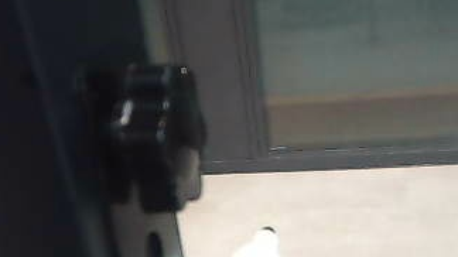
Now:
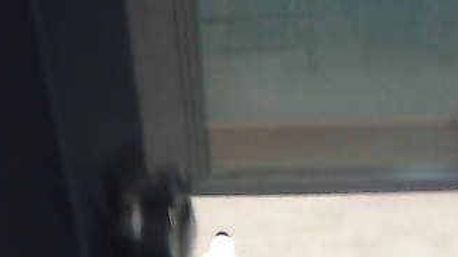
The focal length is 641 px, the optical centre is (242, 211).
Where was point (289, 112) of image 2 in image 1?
[350, 85]
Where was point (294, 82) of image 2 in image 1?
[355, 54]
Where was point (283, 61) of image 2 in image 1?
[343, 33]
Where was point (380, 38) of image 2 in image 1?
[445, 4]
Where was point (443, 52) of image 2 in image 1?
out of view
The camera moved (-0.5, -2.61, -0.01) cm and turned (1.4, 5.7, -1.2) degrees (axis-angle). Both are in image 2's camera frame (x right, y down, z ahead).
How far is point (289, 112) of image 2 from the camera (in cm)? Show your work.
Match in image 1: (350, 85)
Lens distortion: small
With the camera's turn undone = (350, 85) rotated by (-1.4, -5.7, 1.2) degrees = (287, 104)
Disparity in y = 104 − 112 = -8 px, too small to triangulate
Estimated depth ≈ 211.4 cm
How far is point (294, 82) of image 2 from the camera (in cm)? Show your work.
Match in image 1: (355, 54)
Lens distortion: small
With the camera's turn undone = (355, 54) rotated by (-1.4, -5.7, 1.2) degrees = (293, 74)
Disparity in y = 74 − 82 = -8 px, too small to triangulate
Estimated depth ≈ 207.4 cm
